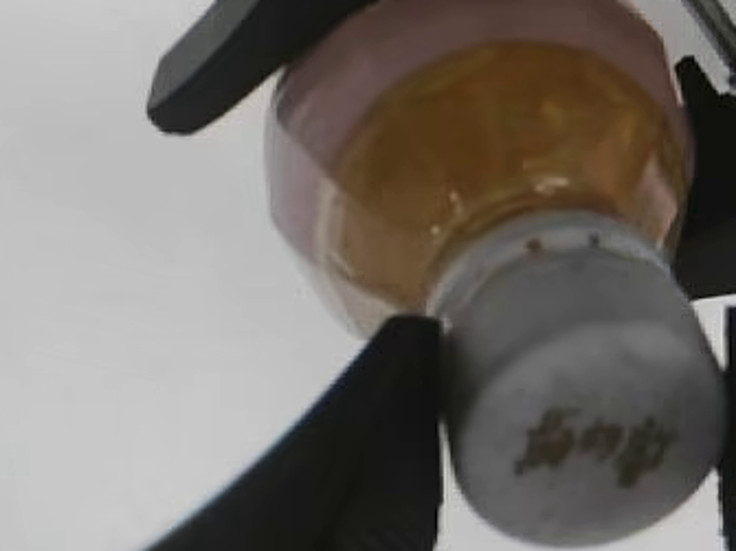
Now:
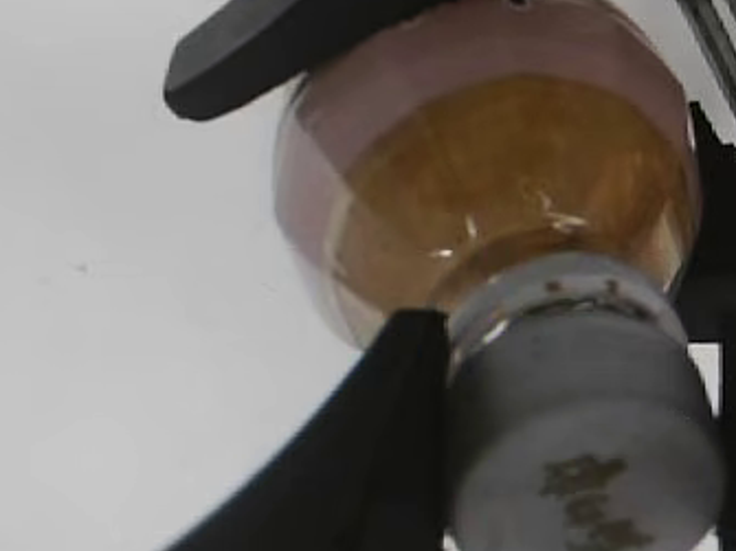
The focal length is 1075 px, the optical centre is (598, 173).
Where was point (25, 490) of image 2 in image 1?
[104, 518]
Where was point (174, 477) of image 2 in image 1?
hidden
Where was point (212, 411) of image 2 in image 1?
[273, 422]
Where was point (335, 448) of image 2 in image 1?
on the gripper
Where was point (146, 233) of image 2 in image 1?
[185, 256]
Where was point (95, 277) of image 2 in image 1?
[142, 304]
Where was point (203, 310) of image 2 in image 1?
[250, 324]
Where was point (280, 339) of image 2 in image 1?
[329, 344]
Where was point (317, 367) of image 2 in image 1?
hidden
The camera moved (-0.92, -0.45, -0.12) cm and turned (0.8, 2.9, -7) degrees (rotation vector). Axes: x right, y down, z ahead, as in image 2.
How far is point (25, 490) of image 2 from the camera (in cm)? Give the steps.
In image 1: (104, 518)
Lens distortion: small
Corrected for the turn = (104, 518) rotated by (-0.8, -2.9, 7) degrees = (-7, 476)
Disparity in x = -7 − 25 = -32 px
Pixels from centre = -7 − 598 = -605 px
Depth = (focal length × move right − pixels from centre × move ahead) ÷ disparity = (1075 × (-0.92) − (-605) × (-0.12)) ÷ (-32) = (-989 − 72.6) ÷ (-32) = -1061.6 ÷ (-32) = 33.2 cm
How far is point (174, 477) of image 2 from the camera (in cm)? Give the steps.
In image 1: hidden, so can't triangulate
Depth ≈ 34.3 cm
